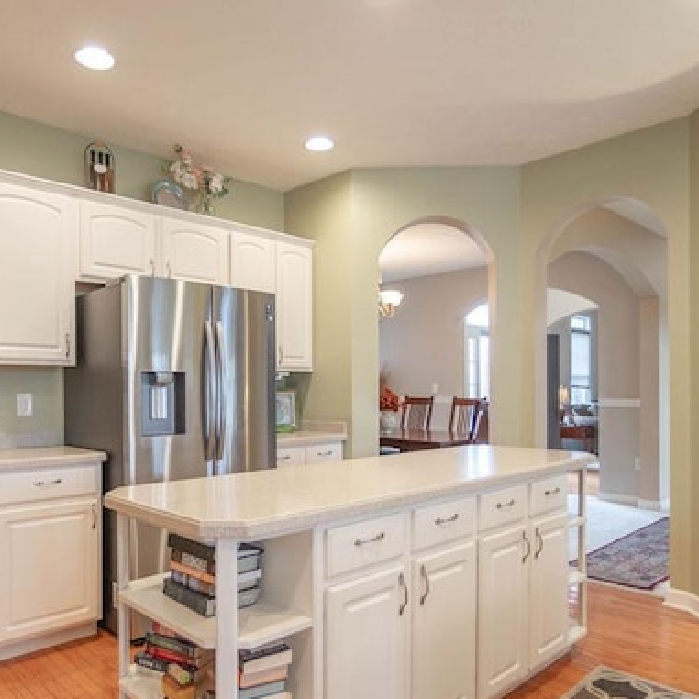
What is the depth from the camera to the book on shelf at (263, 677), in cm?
163.9
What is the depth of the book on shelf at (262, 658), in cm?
164.4
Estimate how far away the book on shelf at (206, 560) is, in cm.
172.9
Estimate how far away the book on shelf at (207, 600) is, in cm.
172.3
